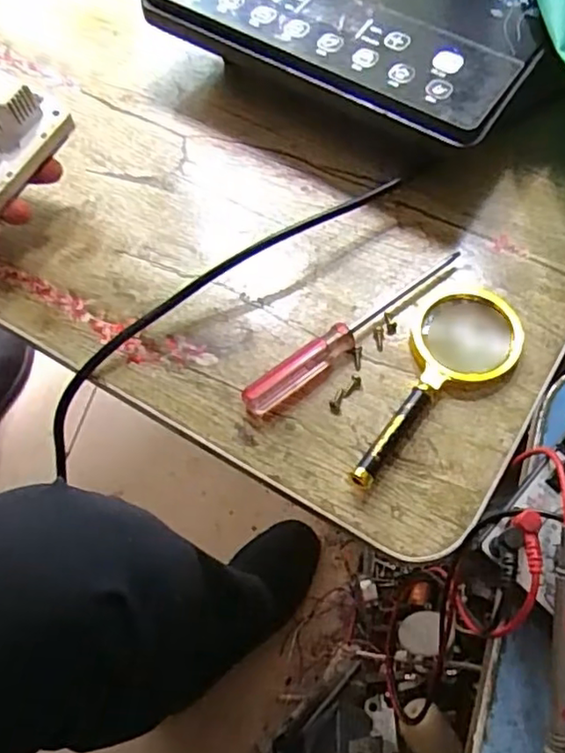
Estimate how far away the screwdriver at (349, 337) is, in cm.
39.7
